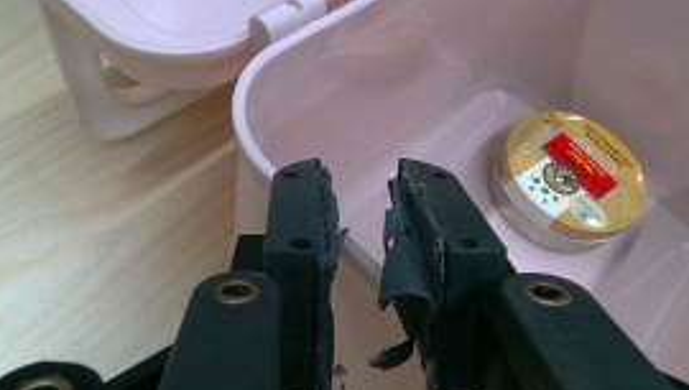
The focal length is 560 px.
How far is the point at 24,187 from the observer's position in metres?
0.23

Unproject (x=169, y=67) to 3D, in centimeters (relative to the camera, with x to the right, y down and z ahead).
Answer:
(-4.5, -3.3, 14.0)

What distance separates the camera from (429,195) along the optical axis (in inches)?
3.74

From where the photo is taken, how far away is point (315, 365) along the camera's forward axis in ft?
0.27

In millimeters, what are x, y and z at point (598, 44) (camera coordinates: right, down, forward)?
(122, -73, 272)

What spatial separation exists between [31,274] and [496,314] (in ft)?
0.67

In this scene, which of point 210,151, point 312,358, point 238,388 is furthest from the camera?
point 210,151

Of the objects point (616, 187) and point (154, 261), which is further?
point (616, 187)

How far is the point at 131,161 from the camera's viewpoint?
0.830 ft

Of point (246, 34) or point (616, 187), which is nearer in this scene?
point (246, 34)

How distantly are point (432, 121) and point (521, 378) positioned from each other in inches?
8.89

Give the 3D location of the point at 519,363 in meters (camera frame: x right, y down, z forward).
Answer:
(0.021, 0.020, 0.068)

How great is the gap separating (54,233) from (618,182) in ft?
0.84

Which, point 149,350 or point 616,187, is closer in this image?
point 149,350

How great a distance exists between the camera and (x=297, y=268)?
0.08m

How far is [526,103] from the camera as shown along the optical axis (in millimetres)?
316

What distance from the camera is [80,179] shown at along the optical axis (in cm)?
24.2

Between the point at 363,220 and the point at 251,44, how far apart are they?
0.425ft

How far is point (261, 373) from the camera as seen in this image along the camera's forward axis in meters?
0.06

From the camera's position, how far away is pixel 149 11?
179mm

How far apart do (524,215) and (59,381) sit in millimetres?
232

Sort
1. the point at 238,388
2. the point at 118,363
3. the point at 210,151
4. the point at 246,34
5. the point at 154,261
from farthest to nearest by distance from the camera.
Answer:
1. the point at 210,151
2. the point at 154,261
3. the point at 118,363
4. the point at 246,34
5. the point at 238,388

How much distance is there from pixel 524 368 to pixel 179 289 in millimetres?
184
